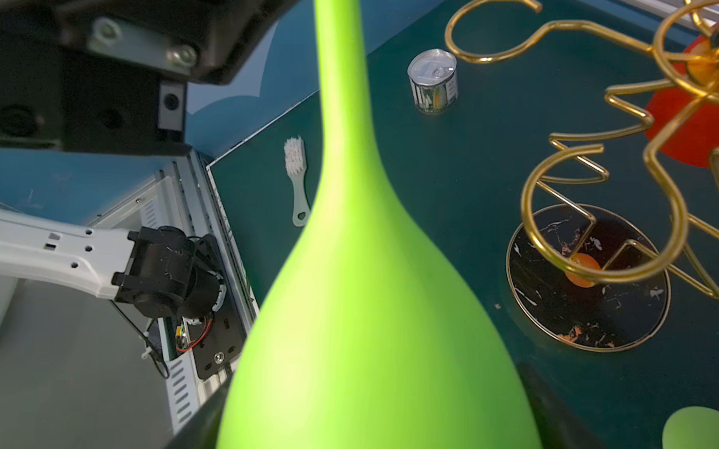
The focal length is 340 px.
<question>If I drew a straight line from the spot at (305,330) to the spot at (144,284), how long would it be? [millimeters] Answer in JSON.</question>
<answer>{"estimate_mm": 392}</answer>
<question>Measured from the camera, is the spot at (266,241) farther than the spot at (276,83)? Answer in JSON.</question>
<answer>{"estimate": false}</answer>
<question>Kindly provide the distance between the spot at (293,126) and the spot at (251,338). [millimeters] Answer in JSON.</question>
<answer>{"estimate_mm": 608}</answer>
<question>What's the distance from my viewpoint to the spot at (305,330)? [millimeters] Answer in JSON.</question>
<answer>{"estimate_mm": 64}</answer>
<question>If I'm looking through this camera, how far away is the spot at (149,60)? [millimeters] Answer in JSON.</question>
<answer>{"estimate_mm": 96}</answer>
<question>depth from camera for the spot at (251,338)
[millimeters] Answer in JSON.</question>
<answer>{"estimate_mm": 73}</answer>
